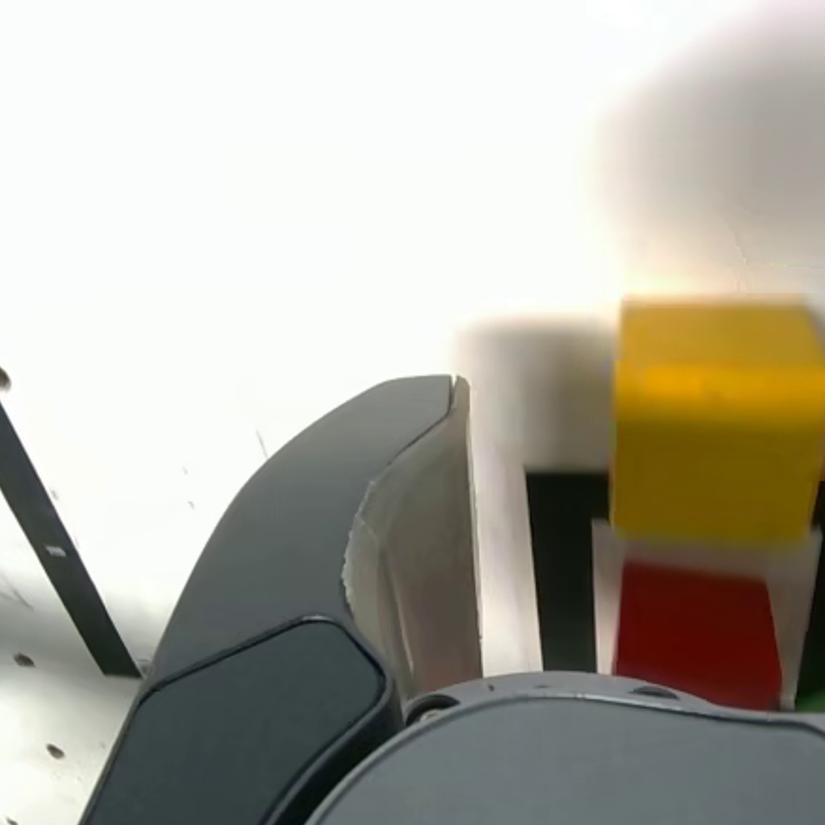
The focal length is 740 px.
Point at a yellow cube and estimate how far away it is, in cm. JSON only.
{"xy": [722, 389], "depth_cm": 14.1}
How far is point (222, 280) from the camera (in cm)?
19.6
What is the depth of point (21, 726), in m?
0.35
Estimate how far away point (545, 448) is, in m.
0.20
